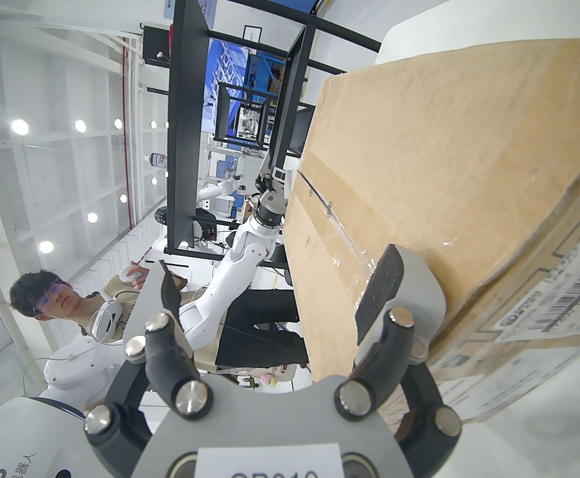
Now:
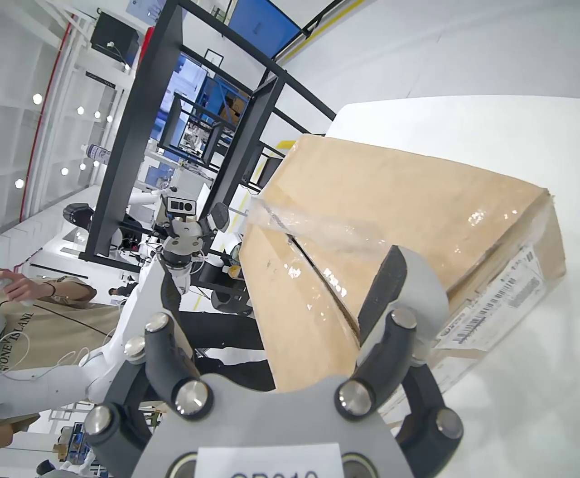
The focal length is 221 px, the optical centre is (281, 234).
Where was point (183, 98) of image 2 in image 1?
[227, 85]
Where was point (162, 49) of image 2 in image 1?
[187, 41]
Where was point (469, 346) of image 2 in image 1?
[564, 333]
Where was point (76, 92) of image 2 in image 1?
[146, 108]
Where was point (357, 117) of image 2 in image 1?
[404, 42]
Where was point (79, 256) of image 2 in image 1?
[164, 251]
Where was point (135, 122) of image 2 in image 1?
[181, 122]
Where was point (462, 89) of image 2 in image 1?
out of view
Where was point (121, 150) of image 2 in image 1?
[175, 151]
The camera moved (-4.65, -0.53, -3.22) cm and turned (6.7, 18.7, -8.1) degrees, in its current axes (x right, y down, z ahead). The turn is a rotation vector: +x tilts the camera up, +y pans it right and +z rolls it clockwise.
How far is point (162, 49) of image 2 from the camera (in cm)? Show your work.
Same point in image 1: (187, 41)
Lens distortion: too large to triangulate
Depth ≈ 56.2 cm
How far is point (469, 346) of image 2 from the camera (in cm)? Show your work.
Same point in image 1: (564, 333)
Lens distortion: too large to triangulate
Depth ≈ 16.6 cm
